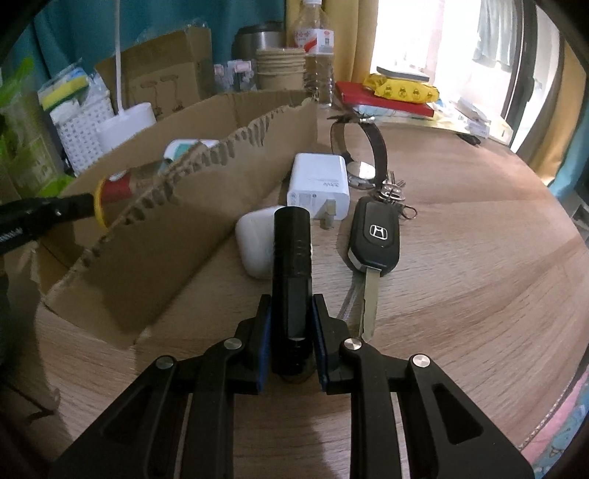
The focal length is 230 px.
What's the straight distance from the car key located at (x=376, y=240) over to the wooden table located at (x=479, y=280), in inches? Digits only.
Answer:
4.0
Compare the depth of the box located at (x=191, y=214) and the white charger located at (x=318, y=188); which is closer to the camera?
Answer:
box
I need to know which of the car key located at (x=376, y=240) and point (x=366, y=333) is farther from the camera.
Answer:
car key located at (x=376, y=240)
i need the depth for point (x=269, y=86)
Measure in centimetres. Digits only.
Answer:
27.0
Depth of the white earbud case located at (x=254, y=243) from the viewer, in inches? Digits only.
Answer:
5.4
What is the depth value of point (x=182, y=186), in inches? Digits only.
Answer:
3.8
